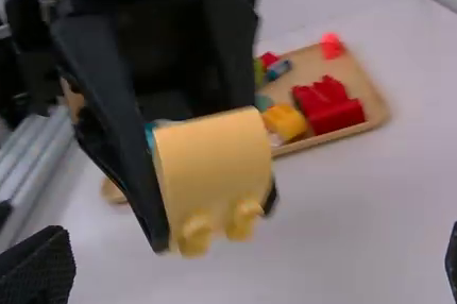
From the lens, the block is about 12.0 centimetres away.
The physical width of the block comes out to 3.3 centimetres.
